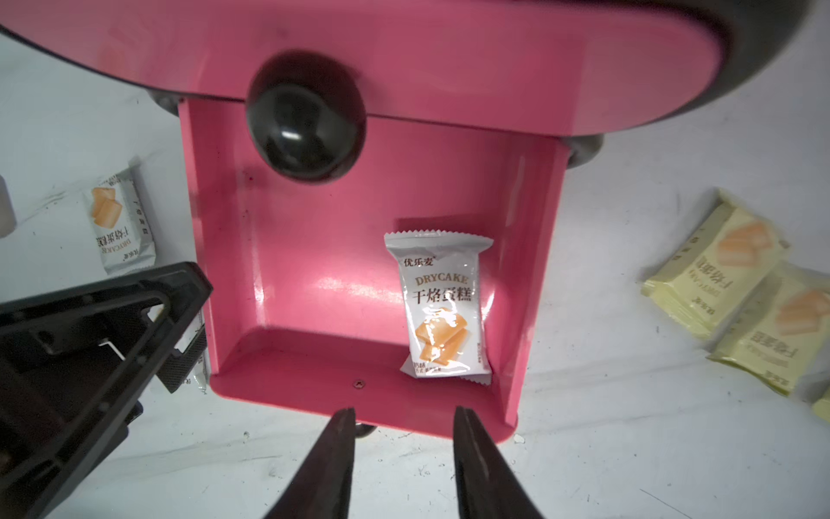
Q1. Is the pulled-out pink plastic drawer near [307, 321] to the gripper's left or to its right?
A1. left

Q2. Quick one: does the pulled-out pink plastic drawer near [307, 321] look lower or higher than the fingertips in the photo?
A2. higher

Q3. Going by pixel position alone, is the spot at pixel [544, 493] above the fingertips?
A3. no

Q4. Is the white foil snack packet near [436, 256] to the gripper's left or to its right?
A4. right

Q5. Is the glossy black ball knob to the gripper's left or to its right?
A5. left

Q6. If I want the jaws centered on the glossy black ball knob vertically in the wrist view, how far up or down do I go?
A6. 8.8 cm up

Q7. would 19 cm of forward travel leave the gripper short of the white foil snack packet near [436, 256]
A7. no

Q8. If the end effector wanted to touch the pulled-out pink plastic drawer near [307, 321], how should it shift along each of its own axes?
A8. 6.8 cm left, 3.2 cm down and 9.3 cm forward

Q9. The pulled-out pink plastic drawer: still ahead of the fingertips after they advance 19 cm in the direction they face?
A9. no

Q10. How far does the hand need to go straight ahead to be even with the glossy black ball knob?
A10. 1.7 cm

